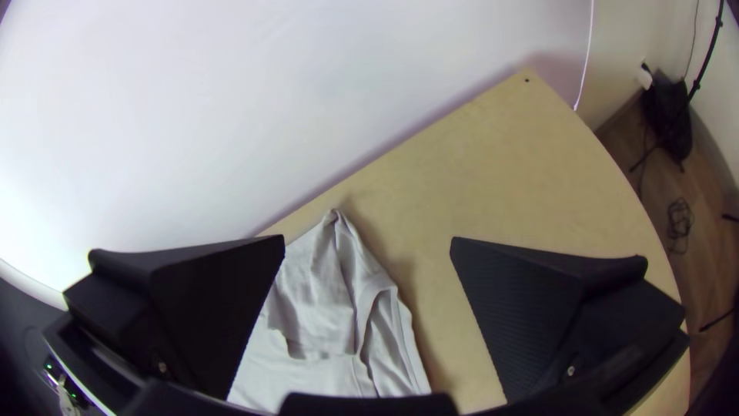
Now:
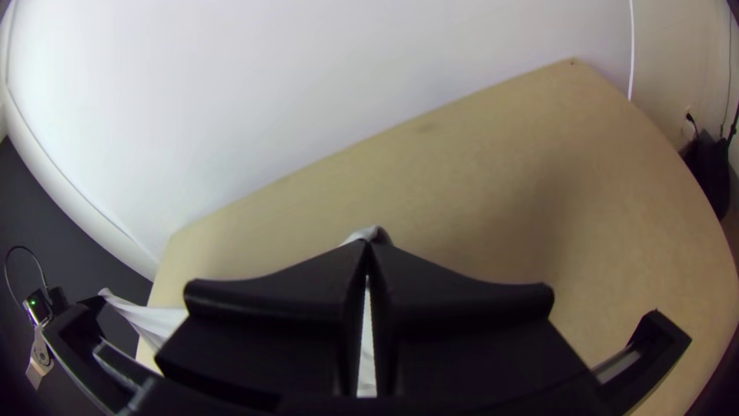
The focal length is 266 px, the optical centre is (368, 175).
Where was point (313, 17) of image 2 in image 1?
[193, 106]
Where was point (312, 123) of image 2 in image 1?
[237, 201]
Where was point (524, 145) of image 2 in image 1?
[473, 220]
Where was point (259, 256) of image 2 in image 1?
hidden
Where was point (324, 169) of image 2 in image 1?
hidden
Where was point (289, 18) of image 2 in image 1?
[167, 115]
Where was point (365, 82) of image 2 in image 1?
[278, 152]
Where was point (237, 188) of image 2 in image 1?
hidden
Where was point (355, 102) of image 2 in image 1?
[274, 172]
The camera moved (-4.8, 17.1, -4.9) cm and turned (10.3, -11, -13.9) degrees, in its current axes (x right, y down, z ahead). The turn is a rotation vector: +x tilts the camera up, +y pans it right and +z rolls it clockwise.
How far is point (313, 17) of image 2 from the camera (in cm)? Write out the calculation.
Same point in image 1: (193, 106)
Lens distortion: too large to triangulate
Depth by eye ≈ 34.7 cm
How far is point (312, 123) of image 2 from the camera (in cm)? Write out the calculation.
Same point in image 1: (237, 201)
Lens distortion: too large to triangulate
Depth by eye ≈ 48.0 cm
